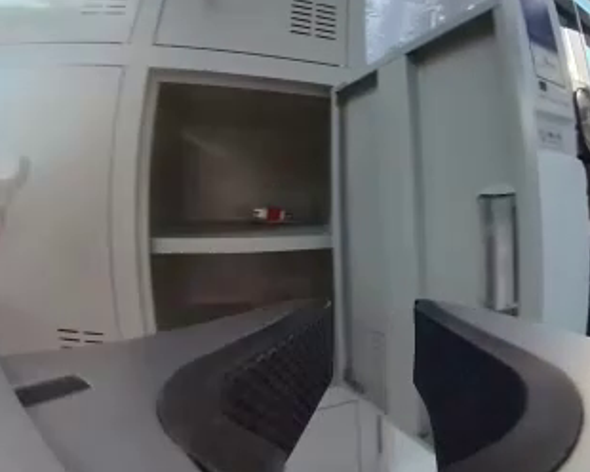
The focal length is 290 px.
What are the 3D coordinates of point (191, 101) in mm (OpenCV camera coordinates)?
(-173, -200, 430)

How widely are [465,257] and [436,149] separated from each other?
3.97 inches

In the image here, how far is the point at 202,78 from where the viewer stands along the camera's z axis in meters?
0.34

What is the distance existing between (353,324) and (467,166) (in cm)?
27.1

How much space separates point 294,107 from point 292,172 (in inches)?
5.31

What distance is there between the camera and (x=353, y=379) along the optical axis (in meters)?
0.41

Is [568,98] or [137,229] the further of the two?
[568,98]

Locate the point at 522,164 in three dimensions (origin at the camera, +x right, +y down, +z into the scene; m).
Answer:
(0.151, -0.041, 0.149)

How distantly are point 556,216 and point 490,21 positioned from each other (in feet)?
1.42

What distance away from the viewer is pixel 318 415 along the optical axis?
0.40 metres

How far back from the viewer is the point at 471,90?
180 mm

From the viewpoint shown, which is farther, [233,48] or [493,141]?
[233,48]

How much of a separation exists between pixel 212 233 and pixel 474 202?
360 mm

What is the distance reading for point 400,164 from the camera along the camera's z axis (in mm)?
259

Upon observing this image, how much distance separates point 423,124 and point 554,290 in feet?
1.50

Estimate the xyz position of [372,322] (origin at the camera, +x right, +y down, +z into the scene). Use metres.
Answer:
(0.092, 0.112, 0.362)

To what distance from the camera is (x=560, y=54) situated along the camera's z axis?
926 millimetres

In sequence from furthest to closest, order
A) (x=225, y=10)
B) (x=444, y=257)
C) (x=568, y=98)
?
1. (x=568, y=98)
2. (x=225, y=10)
3. (x=444, y=257)

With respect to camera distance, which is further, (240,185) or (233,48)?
(240,185)

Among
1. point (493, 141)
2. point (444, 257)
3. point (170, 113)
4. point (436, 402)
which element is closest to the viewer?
point (436, 402)

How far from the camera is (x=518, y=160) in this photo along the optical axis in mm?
152

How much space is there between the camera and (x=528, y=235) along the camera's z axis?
0.16 meters

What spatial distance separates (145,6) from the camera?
0.30 m
